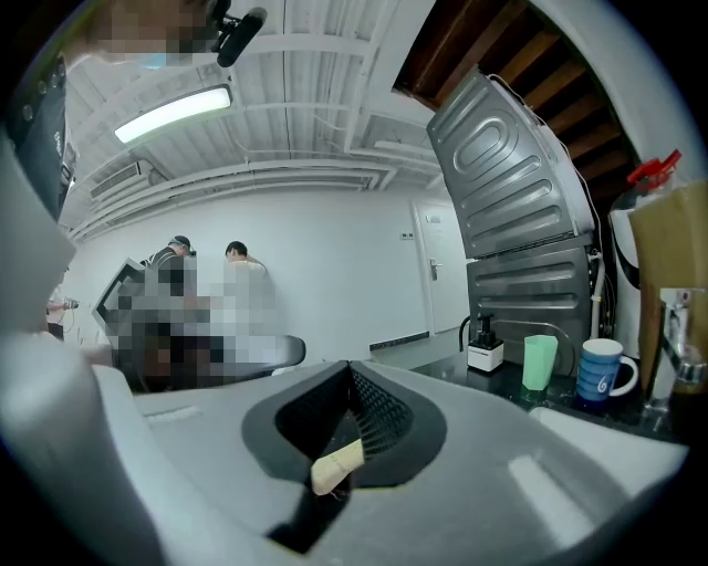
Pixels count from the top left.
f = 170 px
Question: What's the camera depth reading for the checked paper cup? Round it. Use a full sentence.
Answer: I can't see the checked paper cup here.

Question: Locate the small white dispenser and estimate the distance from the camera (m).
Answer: (485,354), 0.3 m

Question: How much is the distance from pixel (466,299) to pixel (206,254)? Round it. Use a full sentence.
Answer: The real-world distance between pixel (466,299) and pixel (206,254) is approximately 3.8 m.

